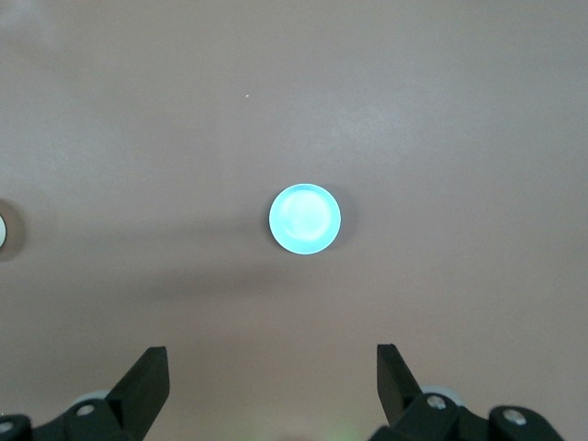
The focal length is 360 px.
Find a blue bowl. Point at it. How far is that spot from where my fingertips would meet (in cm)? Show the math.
Where the fingertips would meet: at (272, 351), depth ≈ 16.4 cm
Blue bowl: at (305, 219), depth ≈ 63.6 cm
Ahead = object depth - fingertip depth = 63.6 - 16.4 = 47.2 cm
Right of the fingertips ≈ 2.7 cm
Down from the fingertips ≈ -6.5 cm
Total distance = √(ahead² + right² + down²) = √(47.2² + 2.7² + (-6.5)²) = 47.7 cm
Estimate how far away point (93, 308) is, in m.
0.685
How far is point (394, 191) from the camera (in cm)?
62.8
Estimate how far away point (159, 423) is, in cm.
72.1
